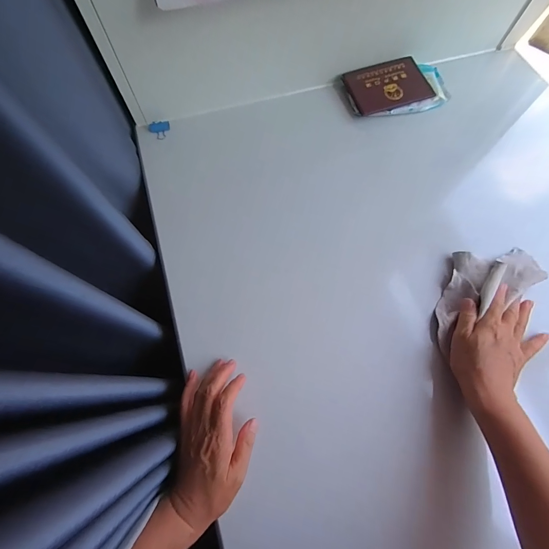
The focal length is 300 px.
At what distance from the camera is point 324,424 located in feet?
1.857

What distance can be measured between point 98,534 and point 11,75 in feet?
1.355

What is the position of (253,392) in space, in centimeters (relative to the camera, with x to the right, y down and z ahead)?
(-4.3, 24.1, 60.6)

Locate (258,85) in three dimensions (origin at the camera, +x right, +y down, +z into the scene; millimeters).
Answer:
(-32, -393, 617)

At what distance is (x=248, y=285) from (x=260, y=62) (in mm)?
447

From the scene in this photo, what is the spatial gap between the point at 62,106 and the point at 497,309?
59.8cm

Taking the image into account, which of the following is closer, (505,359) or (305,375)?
(505,359)

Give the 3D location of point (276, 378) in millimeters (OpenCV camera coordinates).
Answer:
(4, 214, 616)

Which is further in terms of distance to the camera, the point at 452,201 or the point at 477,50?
the point at 452,201

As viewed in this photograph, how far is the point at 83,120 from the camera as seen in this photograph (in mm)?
390

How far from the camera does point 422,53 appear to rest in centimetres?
63.7

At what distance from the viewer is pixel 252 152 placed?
61.9 centimetres

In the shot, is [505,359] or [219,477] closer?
[219,477]

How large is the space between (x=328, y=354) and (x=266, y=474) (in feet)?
0.813

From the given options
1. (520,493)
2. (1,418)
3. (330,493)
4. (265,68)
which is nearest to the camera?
(1,418)

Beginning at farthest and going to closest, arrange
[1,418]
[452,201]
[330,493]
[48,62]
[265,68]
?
[452,201], [265,68], [330,493], [48,62], [1,418]

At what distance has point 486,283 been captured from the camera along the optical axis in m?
0.405

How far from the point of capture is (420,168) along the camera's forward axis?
887mm

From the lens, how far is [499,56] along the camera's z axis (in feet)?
2.147

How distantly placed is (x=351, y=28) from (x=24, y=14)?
53.4 centimetres

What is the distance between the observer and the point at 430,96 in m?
0.556

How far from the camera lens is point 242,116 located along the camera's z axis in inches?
23.63

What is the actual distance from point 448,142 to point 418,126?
147 mm
